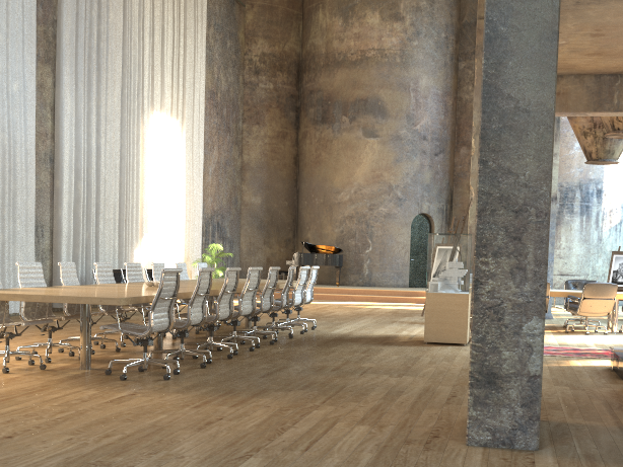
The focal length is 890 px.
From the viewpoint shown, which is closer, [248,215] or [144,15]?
[144,15]

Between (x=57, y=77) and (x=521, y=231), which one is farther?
(x=57, y=77)

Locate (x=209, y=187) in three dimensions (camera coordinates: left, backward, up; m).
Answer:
(2.85, -25.26, 1.25)

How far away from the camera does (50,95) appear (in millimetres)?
16685

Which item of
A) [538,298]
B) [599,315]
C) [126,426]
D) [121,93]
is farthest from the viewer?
[121,93]

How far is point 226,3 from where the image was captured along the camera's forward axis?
87.2 feet

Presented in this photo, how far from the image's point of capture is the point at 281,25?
28.9 metres

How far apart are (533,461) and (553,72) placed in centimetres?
233

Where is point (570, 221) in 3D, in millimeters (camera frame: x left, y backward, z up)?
(-7466, -25783, 336)

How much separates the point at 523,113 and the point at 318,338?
299 inches

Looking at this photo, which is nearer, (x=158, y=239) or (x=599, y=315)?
(x=599, y=315)

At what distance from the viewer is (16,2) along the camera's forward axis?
1527cm

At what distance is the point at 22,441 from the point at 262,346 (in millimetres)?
6123

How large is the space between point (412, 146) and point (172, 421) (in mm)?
21897

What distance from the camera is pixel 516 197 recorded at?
18.0ft

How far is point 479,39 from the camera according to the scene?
20104 mm

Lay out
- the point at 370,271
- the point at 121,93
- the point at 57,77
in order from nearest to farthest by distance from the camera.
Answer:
the point at 57,77, the point at 121,93, the point at 370,271

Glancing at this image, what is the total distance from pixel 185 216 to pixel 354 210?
6320 mm

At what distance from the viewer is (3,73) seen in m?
14.9

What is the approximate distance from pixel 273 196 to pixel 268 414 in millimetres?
22387

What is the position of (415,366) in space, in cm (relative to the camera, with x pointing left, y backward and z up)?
(-114, -968, -146)

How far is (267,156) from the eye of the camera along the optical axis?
93.6 ft

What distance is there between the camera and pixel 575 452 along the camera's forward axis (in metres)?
5.39
